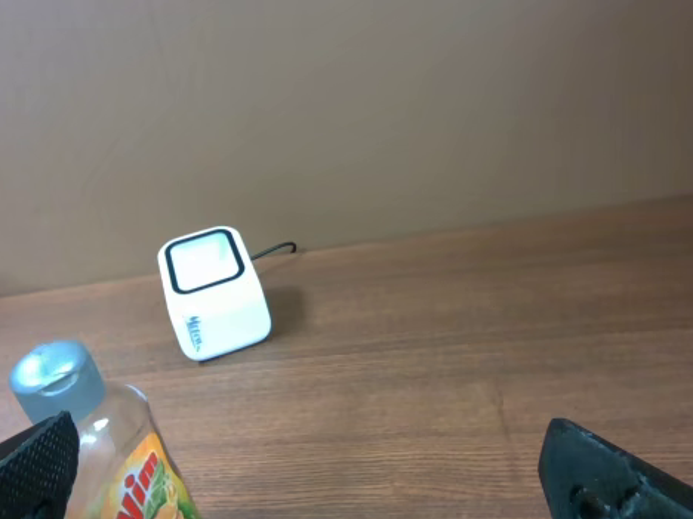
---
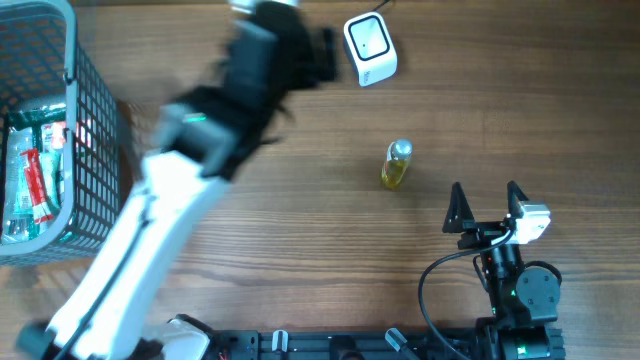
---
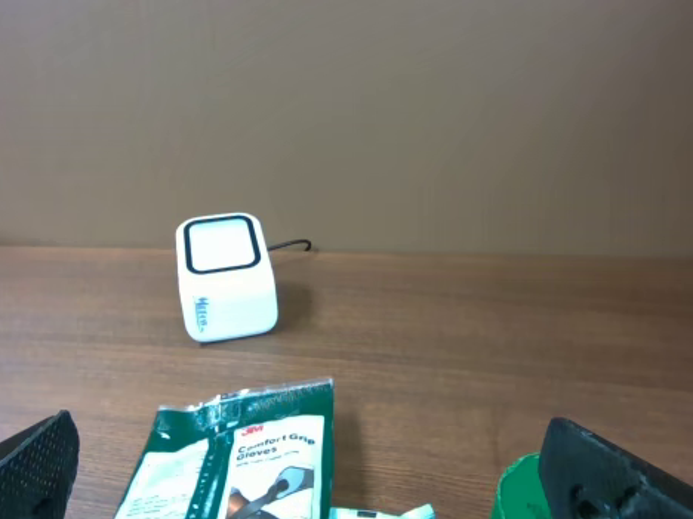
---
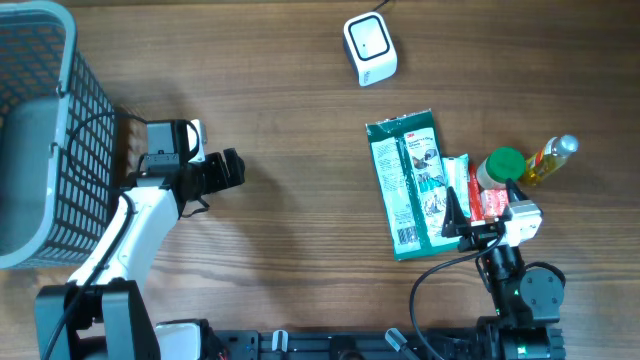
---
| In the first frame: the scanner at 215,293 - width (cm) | 9 |
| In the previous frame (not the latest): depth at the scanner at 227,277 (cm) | 45 |
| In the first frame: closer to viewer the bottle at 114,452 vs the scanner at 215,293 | bottle |
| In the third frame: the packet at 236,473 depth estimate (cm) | 29 |
